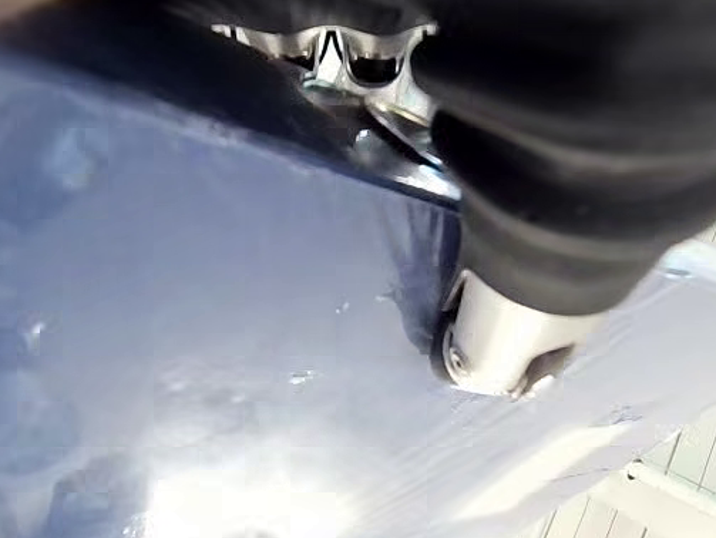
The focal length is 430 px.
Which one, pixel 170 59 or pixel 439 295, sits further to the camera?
pixel 439 295

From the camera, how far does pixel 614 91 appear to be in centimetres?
4.6

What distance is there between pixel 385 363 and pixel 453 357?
0.055 feet

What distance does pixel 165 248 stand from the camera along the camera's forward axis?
0.234 feet

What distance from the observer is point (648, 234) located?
63mm

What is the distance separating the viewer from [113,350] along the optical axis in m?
0.082

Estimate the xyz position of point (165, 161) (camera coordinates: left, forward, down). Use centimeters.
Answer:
(2.7, 6.1, -1.5)

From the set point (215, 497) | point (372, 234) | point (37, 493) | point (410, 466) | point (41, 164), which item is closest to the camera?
point (41, 164)

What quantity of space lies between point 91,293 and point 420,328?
68mm

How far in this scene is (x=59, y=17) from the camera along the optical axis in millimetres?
60

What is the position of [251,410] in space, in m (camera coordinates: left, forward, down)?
(0.027, 0.109, 0.035)

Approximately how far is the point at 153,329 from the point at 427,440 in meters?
0.106

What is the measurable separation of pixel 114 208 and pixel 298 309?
0.039 metres

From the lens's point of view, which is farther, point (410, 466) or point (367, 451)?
point (410, 466)

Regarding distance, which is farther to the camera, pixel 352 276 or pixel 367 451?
pixel 367 451

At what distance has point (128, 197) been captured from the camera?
6.3 cm

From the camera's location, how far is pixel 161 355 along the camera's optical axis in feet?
0.287

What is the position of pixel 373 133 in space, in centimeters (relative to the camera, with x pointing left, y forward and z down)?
(-0.3, 8.9, -2.8)

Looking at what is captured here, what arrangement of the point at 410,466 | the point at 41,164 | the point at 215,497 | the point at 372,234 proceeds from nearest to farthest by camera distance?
the point at 41,164
the point at 372,234
the point at 215,497
the point at 410,466

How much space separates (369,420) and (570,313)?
2.77 inches

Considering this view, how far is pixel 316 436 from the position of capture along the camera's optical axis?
0.127 meters

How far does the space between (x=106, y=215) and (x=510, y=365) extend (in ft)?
0.267

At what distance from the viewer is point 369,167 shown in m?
0.074
